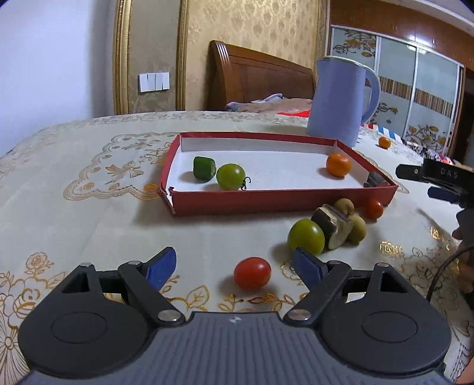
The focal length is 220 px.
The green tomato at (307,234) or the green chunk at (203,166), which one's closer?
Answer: The green tomato
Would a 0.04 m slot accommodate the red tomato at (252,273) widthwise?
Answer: Yes
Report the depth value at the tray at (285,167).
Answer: 351 mm
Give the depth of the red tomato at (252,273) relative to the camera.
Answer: 151 mm
